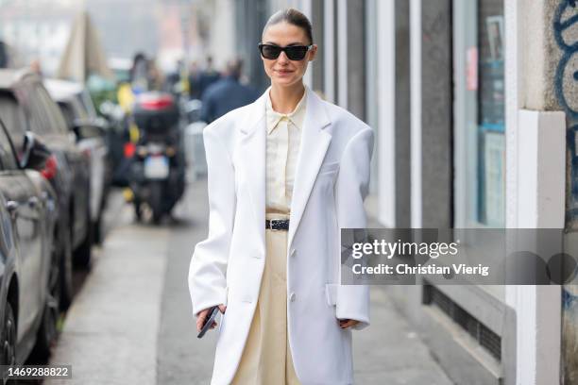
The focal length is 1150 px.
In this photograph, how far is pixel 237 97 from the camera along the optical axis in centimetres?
1396

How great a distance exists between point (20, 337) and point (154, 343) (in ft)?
5.91

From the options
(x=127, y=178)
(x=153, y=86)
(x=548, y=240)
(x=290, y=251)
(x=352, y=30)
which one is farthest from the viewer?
(x=153, y=86)

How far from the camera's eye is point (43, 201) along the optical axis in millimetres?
7000

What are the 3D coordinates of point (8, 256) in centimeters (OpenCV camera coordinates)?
(-130, 30, 532)

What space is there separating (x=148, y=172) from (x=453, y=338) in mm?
7304

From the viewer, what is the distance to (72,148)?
1005 cm

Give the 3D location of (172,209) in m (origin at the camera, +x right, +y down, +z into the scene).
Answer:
(-1.39, 0.20, 13.67)

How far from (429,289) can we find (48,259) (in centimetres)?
243

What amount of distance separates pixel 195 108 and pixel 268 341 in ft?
55.8

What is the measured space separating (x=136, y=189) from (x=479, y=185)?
261 inches

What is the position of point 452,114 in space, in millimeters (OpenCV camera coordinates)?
(1127, -536, 7891)

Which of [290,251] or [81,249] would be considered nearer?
[290,251]

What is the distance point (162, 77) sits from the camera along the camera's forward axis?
1009 inches

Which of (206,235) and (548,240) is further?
(206,235)

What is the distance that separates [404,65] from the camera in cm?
853

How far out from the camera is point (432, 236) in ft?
24.6

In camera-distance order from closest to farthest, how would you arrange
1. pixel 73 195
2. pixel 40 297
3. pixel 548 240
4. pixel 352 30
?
pixel 548 240, pixel 40 297, pixel 73 195, pixel 352 30

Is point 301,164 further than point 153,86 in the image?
No

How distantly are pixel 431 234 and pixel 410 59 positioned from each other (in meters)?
1.49

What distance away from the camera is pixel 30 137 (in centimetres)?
681

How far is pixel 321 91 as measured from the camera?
14.1 meters

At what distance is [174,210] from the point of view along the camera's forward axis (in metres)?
15.1
